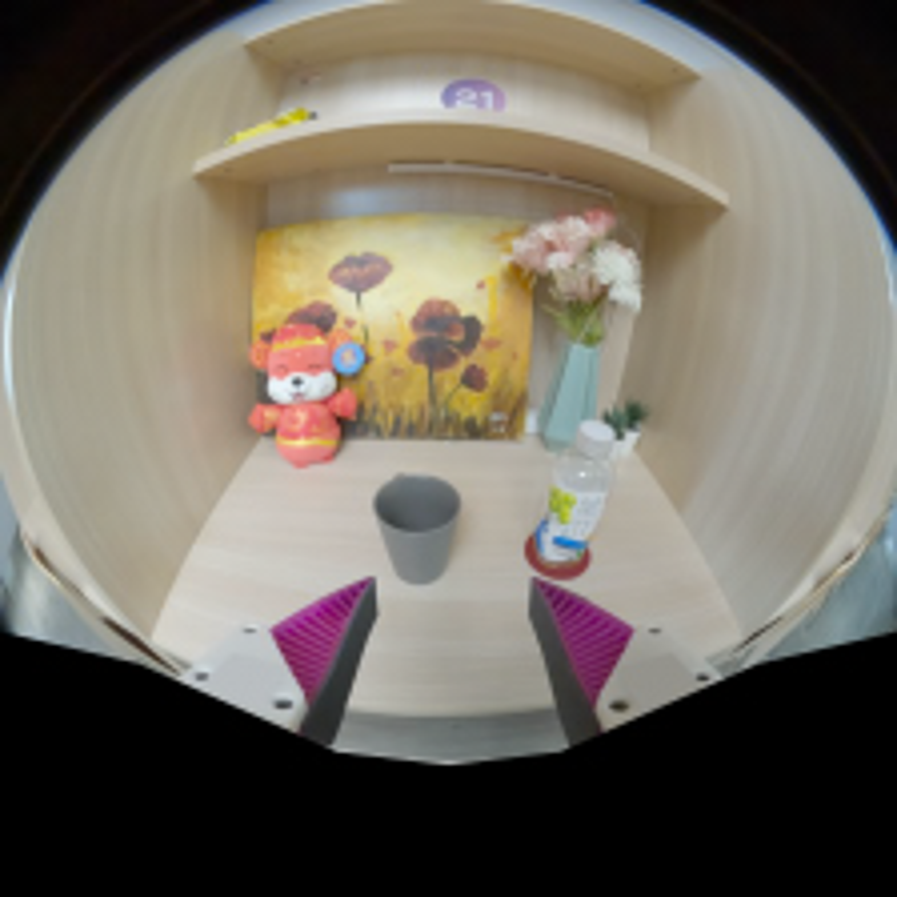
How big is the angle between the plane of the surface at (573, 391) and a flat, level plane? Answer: 85°
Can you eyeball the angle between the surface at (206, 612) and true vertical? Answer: 90°
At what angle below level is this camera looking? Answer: 33°
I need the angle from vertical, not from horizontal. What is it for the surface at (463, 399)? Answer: 11°
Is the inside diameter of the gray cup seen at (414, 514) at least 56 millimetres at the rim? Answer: Yes
